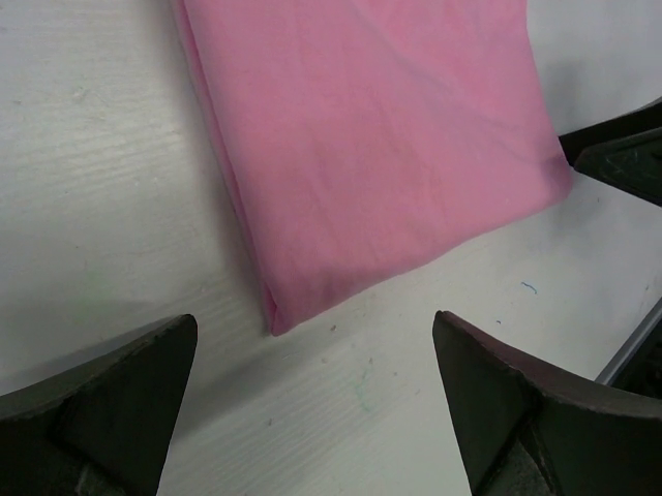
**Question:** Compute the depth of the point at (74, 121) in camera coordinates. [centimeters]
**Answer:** Maybe 12.7 cm.

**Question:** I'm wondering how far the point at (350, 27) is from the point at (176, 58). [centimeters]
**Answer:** 7.4 cm or so.

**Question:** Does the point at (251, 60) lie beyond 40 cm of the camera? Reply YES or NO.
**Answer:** NO

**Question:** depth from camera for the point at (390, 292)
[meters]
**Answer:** It's 0.213 m away.

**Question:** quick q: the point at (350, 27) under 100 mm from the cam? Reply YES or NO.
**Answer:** NO

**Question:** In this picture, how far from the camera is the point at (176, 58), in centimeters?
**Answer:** It's about 14.4 cm away.

